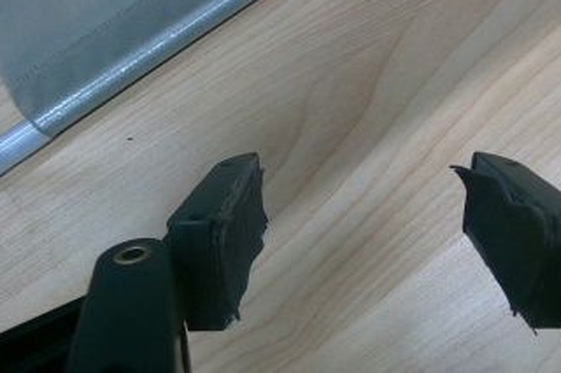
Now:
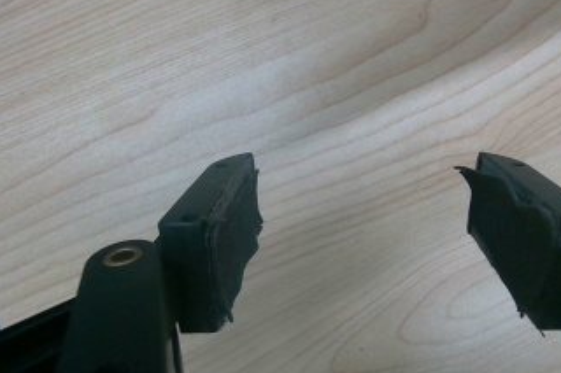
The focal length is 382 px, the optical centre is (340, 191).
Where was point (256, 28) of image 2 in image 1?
[14, 246]
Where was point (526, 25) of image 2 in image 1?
[312, 176]
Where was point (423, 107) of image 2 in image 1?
hidden
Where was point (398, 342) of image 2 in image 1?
out of view
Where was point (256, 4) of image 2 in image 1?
[10, 216]
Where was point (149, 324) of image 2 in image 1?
on the gripper
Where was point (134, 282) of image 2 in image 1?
on the gripper
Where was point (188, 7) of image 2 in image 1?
out of view
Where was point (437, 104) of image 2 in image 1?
hidden
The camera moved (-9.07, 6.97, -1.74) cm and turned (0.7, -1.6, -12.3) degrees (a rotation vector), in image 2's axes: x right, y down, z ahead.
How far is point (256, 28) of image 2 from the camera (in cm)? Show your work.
In image 1: (14, 246)
Lens distortion: small
Without the rotation = (14, 246) rotated by (-0.7, 1.6, 12.3) degrees = (27, 181)
Parallax in x = 27 - 256 = -229 px
Pixels from centre = 27 - 340 = -313 px
Depth = (focal length × move right - pixels from centre × move ahead) / parallax = (382 × (-9.07) - (-313) × (-1.74)) / (-229) = (-3464.74 - 544.62) / (-229) = -4009.36 / (-229) = 17.5 cm
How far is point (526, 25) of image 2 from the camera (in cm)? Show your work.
In image 1: (312, 176)
Lens distortion: small
Without the rotation = (312, 176) rotated by (-0.7, 1.6, 12.3) degrees = (326, 176)
Parallax in x = 326 - 526 = -200 px
Pixels from centre = 326 - 340 = -14 px
Depth = (focal length × move right - pixels from centre × move ahead) / parallax = (382 × (-9.07) - (-14) × (-1.74)) / (-200) = (-3464.74 - 24.36) / (-200) = -3489.1 / (-200) = 17.4 cm
